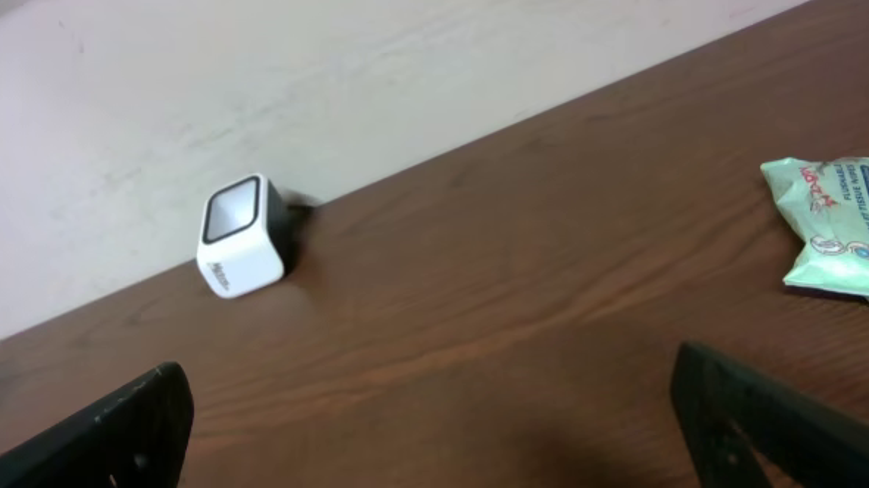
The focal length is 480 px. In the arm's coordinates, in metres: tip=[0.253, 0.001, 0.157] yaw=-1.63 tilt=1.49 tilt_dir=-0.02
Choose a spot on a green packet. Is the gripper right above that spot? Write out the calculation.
Green packet: pixel (832, 194)
Going straight down, the gripper lands: below the picture
Error right in the picture ≈ 0.203 m
Error up in the picture ≈ 0.183 m
Picture right, in the arm's axes = (cos(yaw), sin(yaw)) = (cos(-1.63), sin(-1.63)) = (-0.059, -0.998)
Picture up, in the arm's axes = (-sin(yaw), cos(yaw)) = (0.998, -0.059)
Move = error right * picture right + error up * picture up = 0.203 * (-0.059, -0.998) + 0.183 * (0.998, -0.059) = (0.171, -0.213) m
New position = tip + move = (0.253, 0.001) + (0.171, -0.213) = (0.424, -0.212) m
Length of the move = sqrt(0.171^2 + (-0.213)^2) = 0.273 m
Lined up (within 0.02 m)? 0.273 >= 0.02, so no
